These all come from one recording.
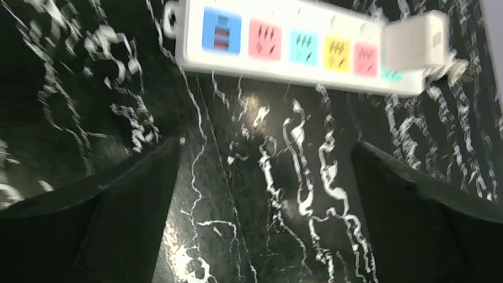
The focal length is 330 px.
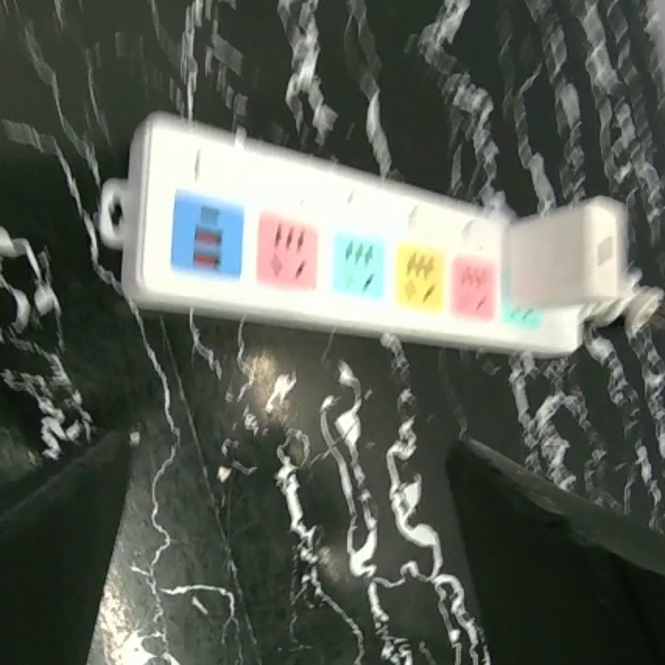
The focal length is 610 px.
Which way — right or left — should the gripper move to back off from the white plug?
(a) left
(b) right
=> a
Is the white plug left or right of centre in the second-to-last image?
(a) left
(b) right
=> b
